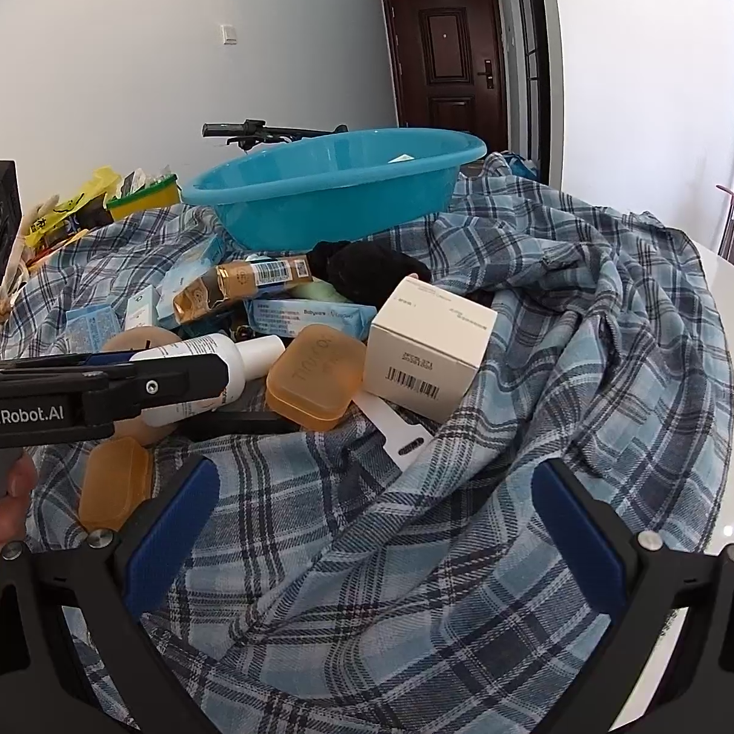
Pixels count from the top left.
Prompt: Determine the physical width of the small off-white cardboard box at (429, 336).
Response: Roughly 5.0 cm

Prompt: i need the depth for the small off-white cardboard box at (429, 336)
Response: Roughly 16.1 cm

